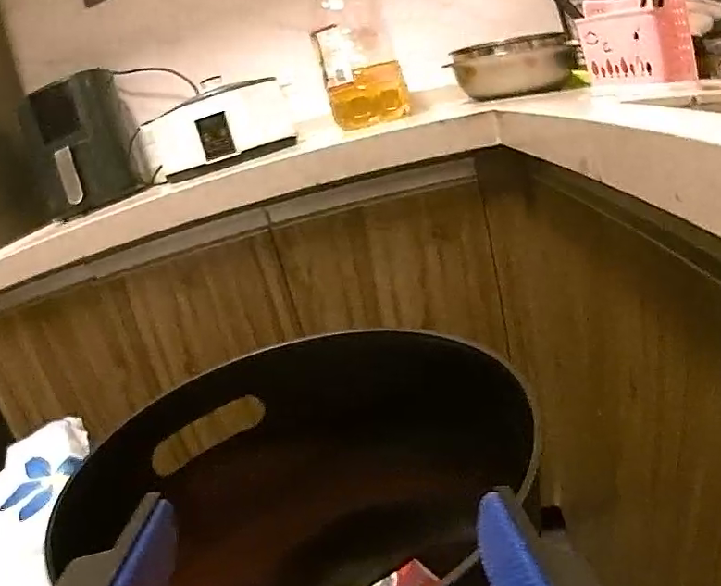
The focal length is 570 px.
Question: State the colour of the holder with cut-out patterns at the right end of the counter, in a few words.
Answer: Pink

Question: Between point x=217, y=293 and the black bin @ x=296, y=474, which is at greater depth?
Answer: point x=217, y=293

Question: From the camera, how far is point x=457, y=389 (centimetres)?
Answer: 29.2 cm

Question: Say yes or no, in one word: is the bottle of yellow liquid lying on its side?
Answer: No

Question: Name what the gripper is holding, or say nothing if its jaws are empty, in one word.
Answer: Nothing

